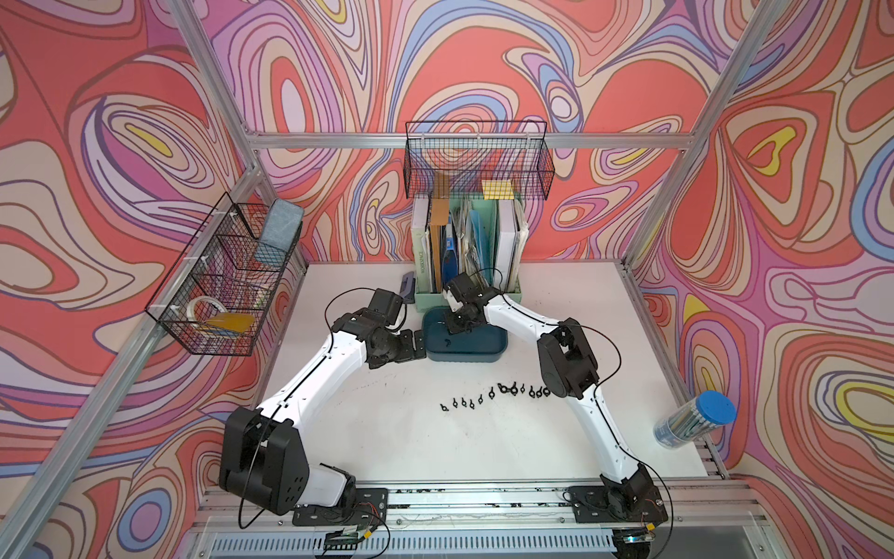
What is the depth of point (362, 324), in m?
0.593
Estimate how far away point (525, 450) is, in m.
0.830
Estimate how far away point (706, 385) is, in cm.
90.3
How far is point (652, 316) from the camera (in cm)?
113.6
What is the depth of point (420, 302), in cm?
104.9
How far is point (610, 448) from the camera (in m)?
0.648
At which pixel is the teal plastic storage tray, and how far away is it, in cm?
(479, 342), 101.3 cm
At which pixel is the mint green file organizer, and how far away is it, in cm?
(451, 237), 98.2 cm
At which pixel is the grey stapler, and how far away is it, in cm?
(408, 293), 107.8 cm
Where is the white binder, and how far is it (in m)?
(504, 247), 0.971 m
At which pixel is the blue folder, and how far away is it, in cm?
(450, 262), 97.8 cm
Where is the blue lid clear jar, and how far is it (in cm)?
(700, 415), 69.8 cm
